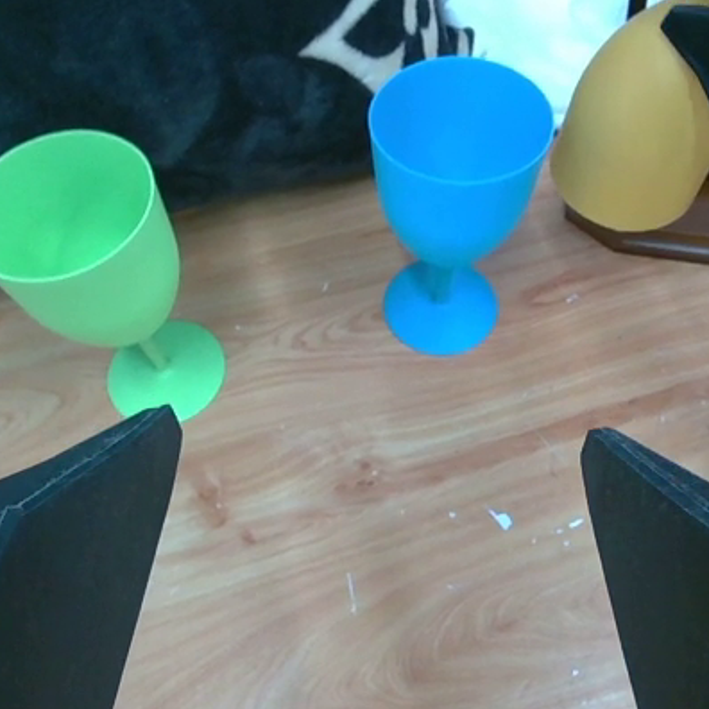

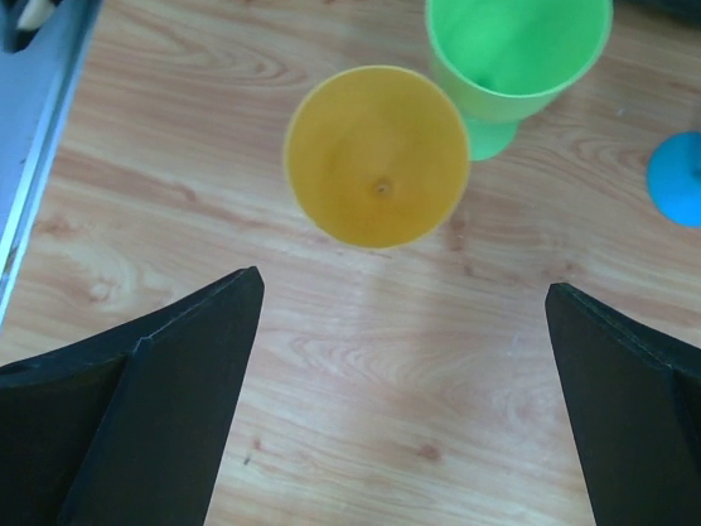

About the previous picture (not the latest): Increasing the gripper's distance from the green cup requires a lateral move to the right.
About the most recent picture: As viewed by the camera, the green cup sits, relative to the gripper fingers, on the right.
